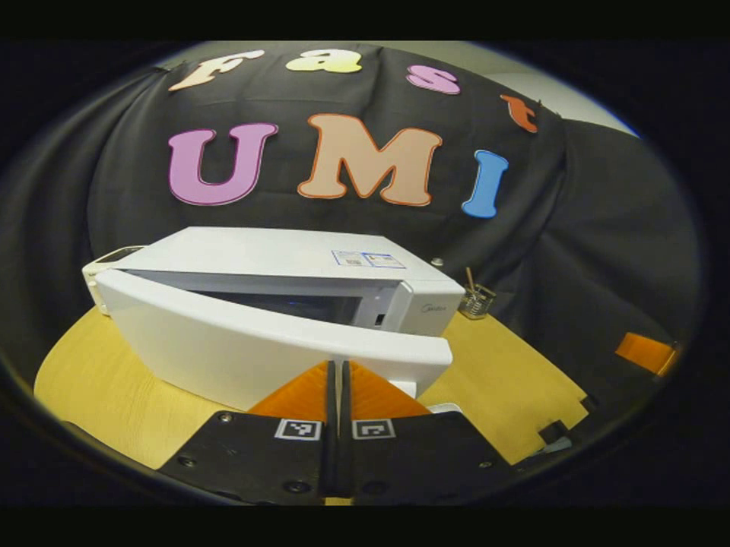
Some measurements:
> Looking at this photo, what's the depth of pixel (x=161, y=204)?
45.5 centimetres
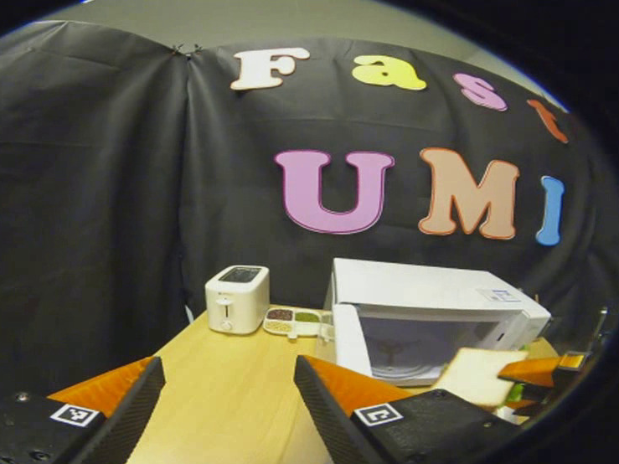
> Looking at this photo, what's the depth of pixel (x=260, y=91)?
70.5 centimetres
